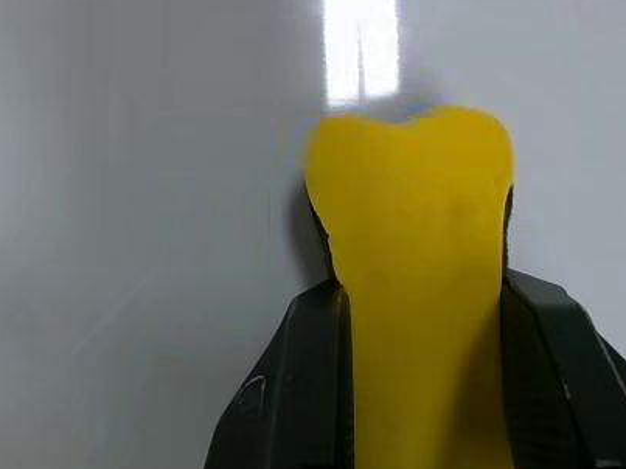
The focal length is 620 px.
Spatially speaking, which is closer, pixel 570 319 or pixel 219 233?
pixel 570 319

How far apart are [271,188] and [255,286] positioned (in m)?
0.02

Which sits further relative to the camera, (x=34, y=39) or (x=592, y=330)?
(x=34, y=39)

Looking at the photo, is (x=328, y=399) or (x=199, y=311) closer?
(x=328, y=399)

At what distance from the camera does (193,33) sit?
0.11 meters

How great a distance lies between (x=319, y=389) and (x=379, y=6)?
3.01 inches

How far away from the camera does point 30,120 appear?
10.9cm

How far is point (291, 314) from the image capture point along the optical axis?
0.08 m

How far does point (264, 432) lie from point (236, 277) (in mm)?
49

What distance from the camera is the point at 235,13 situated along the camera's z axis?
11.2 cm

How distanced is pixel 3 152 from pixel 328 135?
5.8cm

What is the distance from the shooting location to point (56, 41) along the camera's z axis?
0.11 meters

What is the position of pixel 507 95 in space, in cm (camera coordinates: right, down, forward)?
(3.7, -2.7, 11.6)

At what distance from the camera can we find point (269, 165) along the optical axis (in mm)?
113

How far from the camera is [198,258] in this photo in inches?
4.37

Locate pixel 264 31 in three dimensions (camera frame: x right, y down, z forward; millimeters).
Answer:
(-9, -37, 113)

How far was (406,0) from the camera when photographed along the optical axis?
0.376 ft

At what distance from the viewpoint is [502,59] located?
116 millimetres

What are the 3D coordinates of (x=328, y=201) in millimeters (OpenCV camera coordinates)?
(2, -5, 90)

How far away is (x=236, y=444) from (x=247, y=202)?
55 millimetres

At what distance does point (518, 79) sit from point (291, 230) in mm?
53
